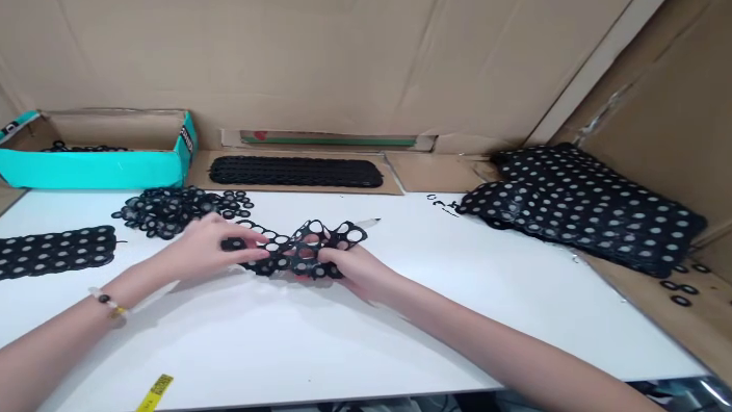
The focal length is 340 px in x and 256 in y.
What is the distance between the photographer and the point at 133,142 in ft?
1.984

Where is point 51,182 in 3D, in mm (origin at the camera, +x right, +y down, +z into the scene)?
(-502, -53, 447)

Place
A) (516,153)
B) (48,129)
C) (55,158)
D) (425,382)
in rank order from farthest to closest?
(516,153), (48,129), (55,158), (425,382)

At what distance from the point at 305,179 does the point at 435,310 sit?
1.229 ft

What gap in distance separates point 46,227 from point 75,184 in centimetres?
10.8

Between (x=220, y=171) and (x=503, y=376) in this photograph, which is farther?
(x=220, y=171)

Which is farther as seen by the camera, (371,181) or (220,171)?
(371,181)

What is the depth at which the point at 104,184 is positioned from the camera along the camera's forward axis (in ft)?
1.536

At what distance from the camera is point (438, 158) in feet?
2.658

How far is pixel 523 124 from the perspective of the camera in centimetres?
81.8

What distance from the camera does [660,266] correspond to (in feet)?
1.857

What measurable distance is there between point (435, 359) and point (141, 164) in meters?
0.516

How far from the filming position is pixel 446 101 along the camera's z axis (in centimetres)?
72.7

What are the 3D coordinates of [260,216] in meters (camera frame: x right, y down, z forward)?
(-0.168, 0.021, 0.513)

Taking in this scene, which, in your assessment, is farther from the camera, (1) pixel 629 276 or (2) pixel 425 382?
(1) pixel 629 276

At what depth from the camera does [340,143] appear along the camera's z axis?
2.722ft

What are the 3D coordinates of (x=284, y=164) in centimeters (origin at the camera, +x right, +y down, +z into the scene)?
(-15.9, -10.8, 63.7)

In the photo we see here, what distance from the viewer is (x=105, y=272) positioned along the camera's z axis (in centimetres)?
35.2

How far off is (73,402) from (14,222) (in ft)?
1.170

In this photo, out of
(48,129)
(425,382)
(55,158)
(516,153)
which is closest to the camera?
(425,382)

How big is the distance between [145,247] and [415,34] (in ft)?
2.004

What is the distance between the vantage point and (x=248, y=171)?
59.2cm

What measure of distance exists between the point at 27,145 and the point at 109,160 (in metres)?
0.236
